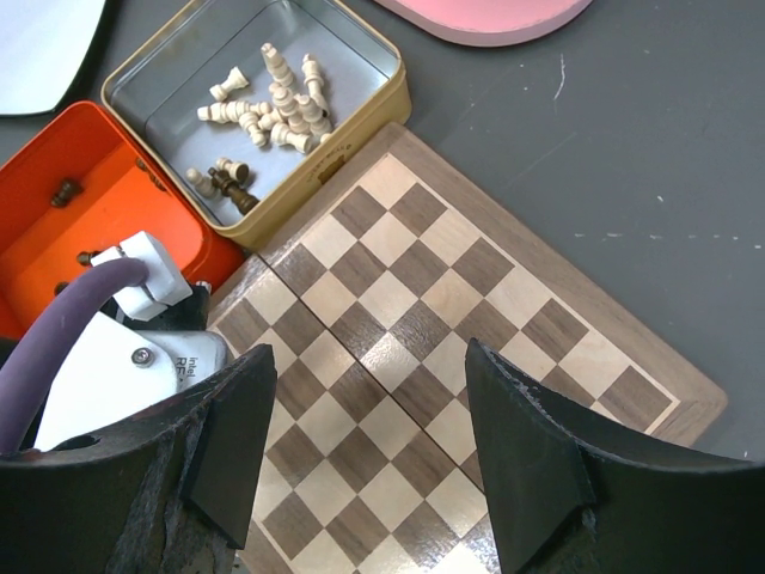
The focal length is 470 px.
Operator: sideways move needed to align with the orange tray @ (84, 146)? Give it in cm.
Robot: 25.2 left
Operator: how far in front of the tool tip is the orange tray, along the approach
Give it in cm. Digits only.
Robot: 27.2
